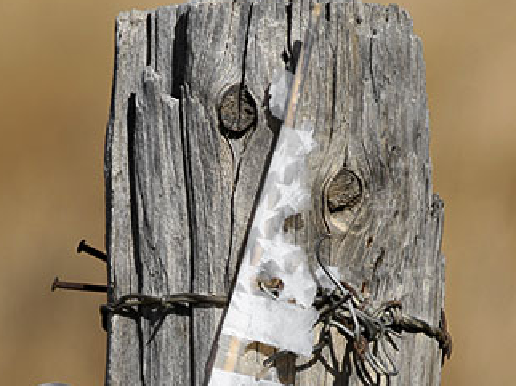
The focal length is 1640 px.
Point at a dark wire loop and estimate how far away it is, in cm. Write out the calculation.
Position in the image: (332, 319)
Edges: (101, 306), (451, 341)
Size in pixels = √((451 − 101)² + (341 − 306)²) = 352 px
Physical size ≈ 17.1 cm
Distance from the camera = focal length × physical size ÷ size in pixels = 1640 × 17.1 ÷ 352 = 79.7 cm
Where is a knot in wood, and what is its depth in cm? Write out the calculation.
Position in the image: (237, 111)
Edges: (236, 135), (237, 84)
Size in pixels = √((237 − 236)² + (135 − 84)²) = 51 px
Physical size ≈ 2.5 cm
Distance from the camera = focal length × physical size ÷ size in pixels = 1640 × 2.5 ÷ 51 = 80.4 cm
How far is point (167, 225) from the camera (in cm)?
80.8
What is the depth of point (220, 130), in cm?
80.2
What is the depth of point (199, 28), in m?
0.806
